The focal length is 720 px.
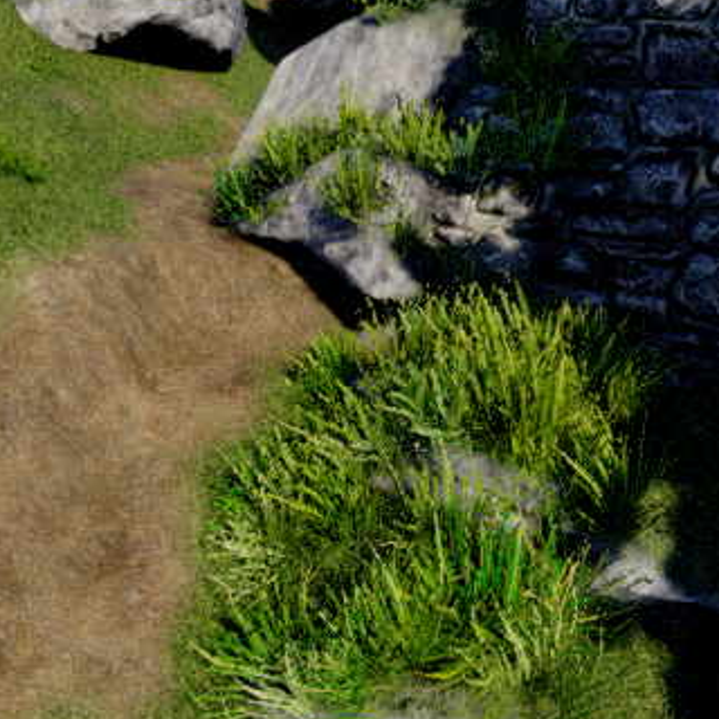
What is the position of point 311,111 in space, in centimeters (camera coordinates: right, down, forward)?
(-55, -287, 786)

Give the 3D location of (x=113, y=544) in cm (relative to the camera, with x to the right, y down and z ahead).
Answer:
(-170, 122, 532)

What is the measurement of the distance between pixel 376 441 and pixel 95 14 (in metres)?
9.16

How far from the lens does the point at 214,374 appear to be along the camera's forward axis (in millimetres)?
6726

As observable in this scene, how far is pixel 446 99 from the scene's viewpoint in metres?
7.38

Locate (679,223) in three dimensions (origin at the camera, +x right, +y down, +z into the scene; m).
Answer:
(2.79, -1.21, 6.08)

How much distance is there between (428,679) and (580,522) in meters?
1.31

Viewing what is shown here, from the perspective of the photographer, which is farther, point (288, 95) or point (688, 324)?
point (288, 95)

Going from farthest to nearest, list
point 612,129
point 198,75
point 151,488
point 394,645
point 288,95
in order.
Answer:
1. point 198,75
2. point 288,95
3. point 612,129
4. point 151,488
5. point 394,645

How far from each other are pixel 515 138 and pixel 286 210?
256 cm

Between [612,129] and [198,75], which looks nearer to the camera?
[612,129]

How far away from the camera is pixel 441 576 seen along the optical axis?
4.52 m

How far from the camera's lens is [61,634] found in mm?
4781

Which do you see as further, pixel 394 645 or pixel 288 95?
pixel 288 95

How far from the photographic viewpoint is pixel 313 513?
5.66 meters

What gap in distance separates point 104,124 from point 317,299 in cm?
440

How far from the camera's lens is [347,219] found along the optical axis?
701 centimetres

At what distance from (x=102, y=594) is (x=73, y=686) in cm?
56

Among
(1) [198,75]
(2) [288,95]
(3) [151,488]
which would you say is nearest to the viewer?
(3) [151,488]

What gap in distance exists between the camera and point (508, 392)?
4.91 meters

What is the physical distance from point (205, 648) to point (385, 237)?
3715 mm

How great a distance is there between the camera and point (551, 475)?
497 cm

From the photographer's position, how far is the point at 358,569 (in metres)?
5.15
